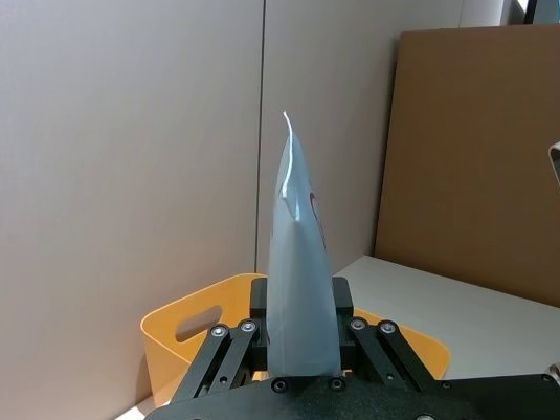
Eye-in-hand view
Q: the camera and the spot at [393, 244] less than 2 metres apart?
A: yep
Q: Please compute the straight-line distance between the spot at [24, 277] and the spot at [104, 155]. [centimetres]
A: 13.0 centimetres
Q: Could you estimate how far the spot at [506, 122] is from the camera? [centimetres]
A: 79.0 centimetres
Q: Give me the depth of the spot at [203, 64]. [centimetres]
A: 47.7 centimetres
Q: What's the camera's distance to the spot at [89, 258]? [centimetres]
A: 40.8 centimetres
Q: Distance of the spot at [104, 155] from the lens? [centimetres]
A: 40.0 centimetres
